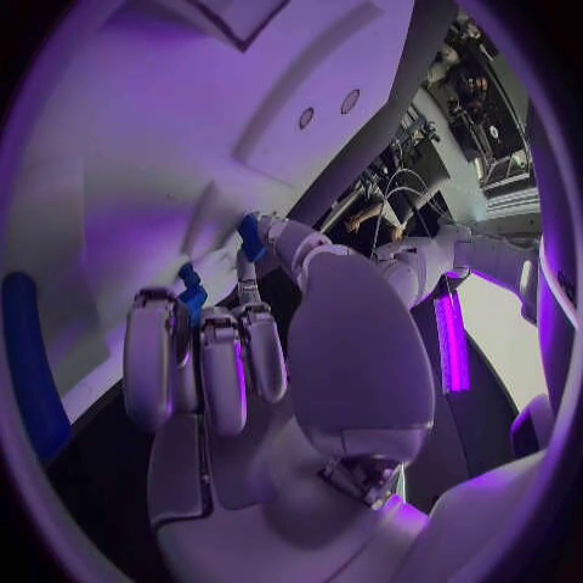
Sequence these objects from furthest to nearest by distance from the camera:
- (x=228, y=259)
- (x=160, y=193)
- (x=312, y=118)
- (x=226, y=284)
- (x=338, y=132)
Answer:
(x=226, y=284) → (x=228, y=259) → (x=338, y=132) → (x=312, y=118) → (x=160, y=193)

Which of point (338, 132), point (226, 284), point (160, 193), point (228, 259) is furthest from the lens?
point (226, 284)

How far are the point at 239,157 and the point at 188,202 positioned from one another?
3.5 centimetres

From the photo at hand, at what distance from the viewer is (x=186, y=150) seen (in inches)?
2.07

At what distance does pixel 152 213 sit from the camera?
0.06 metres

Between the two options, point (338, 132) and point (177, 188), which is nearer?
point (177, 188)

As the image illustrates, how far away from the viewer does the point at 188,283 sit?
0.394 feet

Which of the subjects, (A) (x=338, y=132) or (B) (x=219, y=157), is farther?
(A) (x=338, y=132)

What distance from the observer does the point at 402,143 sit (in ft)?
2.87

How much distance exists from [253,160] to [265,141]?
1.2 centimetres

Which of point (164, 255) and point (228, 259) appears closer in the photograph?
point (164, 255)

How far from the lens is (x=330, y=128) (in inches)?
4.39

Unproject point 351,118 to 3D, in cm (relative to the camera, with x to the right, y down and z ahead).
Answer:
(6.3, -13.5, 11.8)

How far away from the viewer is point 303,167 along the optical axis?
13.9 centimetres

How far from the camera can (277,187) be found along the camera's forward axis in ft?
0.46

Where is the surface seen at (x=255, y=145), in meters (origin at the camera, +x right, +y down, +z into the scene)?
(-0.017, -0.065, 0.076)

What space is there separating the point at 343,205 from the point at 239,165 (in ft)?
5.00

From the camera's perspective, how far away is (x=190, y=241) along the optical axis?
0.10 meters

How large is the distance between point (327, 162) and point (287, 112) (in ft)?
0.43

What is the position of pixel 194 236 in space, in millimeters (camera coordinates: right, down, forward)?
(-61, -30, 96)

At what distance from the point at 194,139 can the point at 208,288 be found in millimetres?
177

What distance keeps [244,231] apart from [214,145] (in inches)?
2.76

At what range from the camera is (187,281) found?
0.12 m
